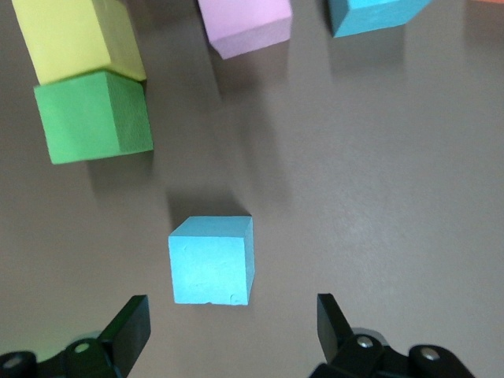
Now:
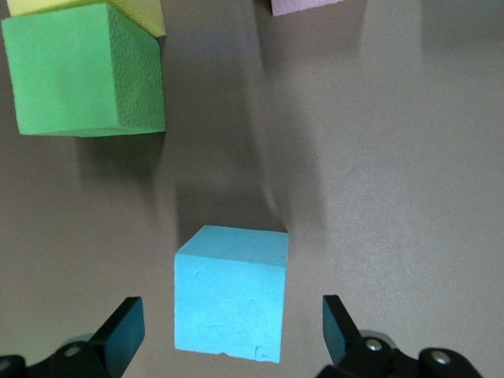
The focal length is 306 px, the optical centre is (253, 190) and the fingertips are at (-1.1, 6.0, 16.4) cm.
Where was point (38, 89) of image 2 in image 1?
[62, 132]
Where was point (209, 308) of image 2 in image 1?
[196, 271]
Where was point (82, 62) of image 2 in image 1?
[91, 112]
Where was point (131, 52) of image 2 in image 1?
[124, 99]
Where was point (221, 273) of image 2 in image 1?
[201, 246]
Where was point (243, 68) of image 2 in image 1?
[206, 98]
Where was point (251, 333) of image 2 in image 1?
[226, 286]
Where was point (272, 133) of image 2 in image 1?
[233, 144]
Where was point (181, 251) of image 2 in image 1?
[172, 234]
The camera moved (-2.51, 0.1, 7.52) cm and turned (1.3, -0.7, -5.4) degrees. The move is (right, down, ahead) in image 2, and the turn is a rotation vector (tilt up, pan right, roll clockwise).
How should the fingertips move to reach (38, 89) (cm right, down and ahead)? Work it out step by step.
In image 1: (62, 132)
Lens distortion: small
Without the rotation = (62, 132) rotated by (-1.3, 0.7, 5.4) degrees = (74, 122)
Disparity in x = 74 - 38 = 36 px
Pixels from centre = 74 - 253 = -179 px
Depth = (focal length · move right - pixels from centre · move ahead) / disparity = (306 · (-2.51) - (-179) · 7.52) / 36 = (-768.06 - (-1346.08)) / 36 = 578.02 / 36 = 16.1 cm
Right of the camera = (x - centre x) · depth / focal length = (38 - 253) · 16.1 / 306 = -11.3 cm
Down from the camera = (y - centre y) · depth / focal length = (89 - 190) · 16.1 / 306 = -5.3 cm
From the fingertips = (right, down, depth) - fingertips = (-11.3, -5.3, 16.1) - (-1.1, 6.0, 16.4) = (-10.2, -11.3, -0.3) cm
Between the fingers? no
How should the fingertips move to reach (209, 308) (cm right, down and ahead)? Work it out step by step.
In image 1: (196, 271)
Lens distortion: small
Without the rotation = (196, 271) rotated by (-1.3, 0.7, 5.4) degrees = (192, 273)
Disparity in y = 273 - 308 = -35 px
Pixels from centre = 273 - 190 = 83 px
Depth = (focal length · move down - pixels from centre · move ahead) / disparity = (306 · 0.1 - 83 · 7.52) / (-35) = (30.6 - 624.16) / (-35) = -593.56 / (-35) = 17.0 cm
Right of the camera = (x - centre x) · depth / focal length = (209 - 253) · 17.0 / 306 = -2.4 cm
Down from the camera = (y - centre y) · depth / focal length = (308 - 190) · 17.0 / 306 = 6.6 cm
From the fingertips = (right, down, depth) - fingertips = (-2.4, 6.6, 17.0) - (-1.1, 6.0, 16.4) = (-1.3, 0.6, 0.6) cm
Between the fingers? yes
